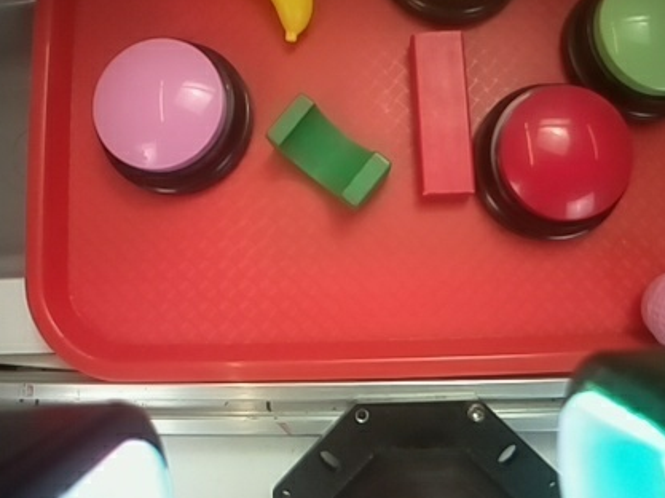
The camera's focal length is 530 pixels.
Where in the image can you see a red tray? Answer not visible if you can't see it. Answer: (x=365, y=321)
Find the pink button and give the pixel. Answer not visible if you can't see it. Answer: (x=166, y=109)
Give a pixel on the green arched block, and its distance along the optical axis in meters. Answer not visible if you can't see it. Answer: (x=329, y=149), 0.283 meters
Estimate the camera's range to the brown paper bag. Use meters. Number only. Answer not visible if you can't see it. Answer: not visible
